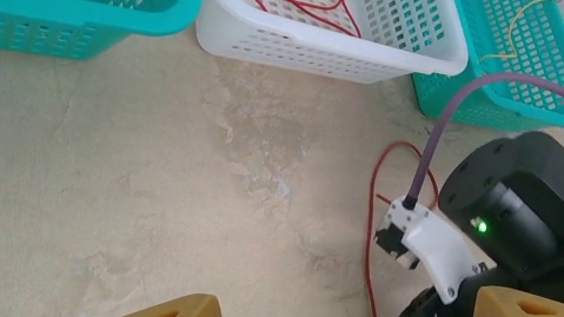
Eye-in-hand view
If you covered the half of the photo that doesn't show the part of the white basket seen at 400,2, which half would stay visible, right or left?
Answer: right
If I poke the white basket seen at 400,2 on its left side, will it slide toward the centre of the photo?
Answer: no
